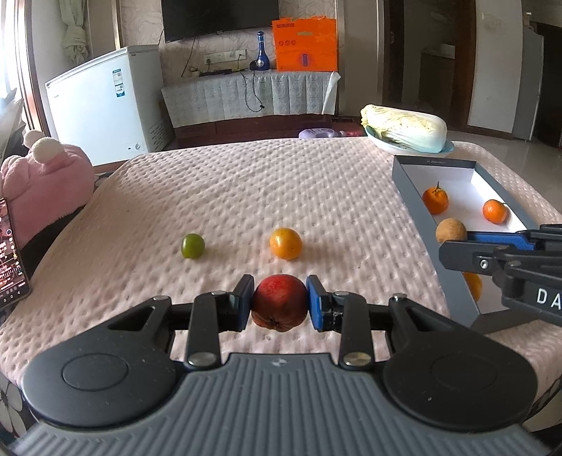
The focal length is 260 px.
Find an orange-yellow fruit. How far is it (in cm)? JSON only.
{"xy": [285, 244], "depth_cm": 27.1}
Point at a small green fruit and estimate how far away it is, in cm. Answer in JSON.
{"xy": [192, 242], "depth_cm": 28.4}
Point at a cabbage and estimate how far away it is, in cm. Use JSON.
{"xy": [420, 132], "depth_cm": 45.7}
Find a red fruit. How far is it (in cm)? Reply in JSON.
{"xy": [280, 301], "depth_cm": 13.1}
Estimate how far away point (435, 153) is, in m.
0.462
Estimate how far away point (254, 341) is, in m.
0.206
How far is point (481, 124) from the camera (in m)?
2.075
